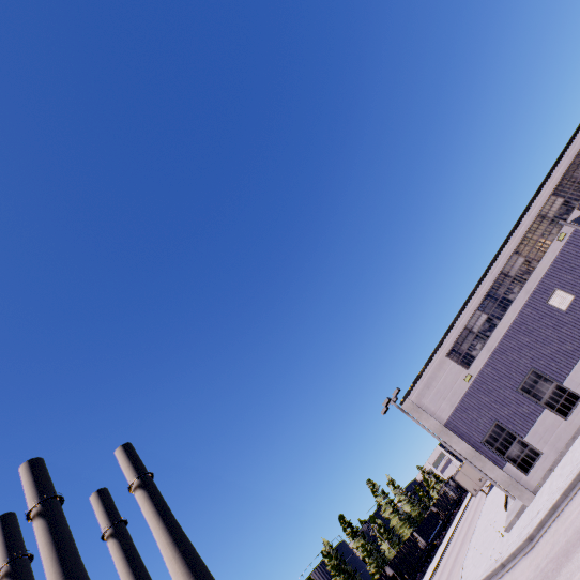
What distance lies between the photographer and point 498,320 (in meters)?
19.2

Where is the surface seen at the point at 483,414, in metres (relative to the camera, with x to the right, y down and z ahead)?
(10.98, 7.05, 18.59)

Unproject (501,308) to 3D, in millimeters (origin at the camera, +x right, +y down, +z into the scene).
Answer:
(12462, 1110, 19288)

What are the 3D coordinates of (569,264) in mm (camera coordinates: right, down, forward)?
(15274, -1356, 17675)

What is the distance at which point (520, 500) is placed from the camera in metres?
16.7

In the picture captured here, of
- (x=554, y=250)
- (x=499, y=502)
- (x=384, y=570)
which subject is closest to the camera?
(x=554, y=250)

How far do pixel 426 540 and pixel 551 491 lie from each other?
5511 cm

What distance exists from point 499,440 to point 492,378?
3.31 m

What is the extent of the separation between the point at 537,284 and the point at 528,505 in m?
11.6

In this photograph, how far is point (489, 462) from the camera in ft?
58.4

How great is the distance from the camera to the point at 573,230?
17921 mm

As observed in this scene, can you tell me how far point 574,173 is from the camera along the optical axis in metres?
18.6

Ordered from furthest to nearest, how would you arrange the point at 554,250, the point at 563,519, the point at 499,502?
1. the point at 499,502
2. the point at 554,250
3. the point at 563,519

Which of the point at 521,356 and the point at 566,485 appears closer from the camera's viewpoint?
the point at 566,485

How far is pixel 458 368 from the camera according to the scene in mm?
19823

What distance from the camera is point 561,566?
9.67 m

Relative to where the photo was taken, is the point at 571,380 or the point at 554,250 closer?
the point at 571,380

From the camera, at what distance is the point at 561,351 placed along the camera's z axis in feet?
56.2

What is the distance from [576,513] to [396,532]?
84.0m

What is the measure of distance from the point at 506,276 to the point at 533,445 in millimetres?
9248

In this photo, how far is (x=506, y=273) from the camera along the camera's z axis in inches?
768

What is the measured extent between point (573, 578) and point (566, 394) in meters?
10.8

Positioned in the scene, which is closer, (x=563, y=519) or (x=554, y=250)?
(x=563, y=519)
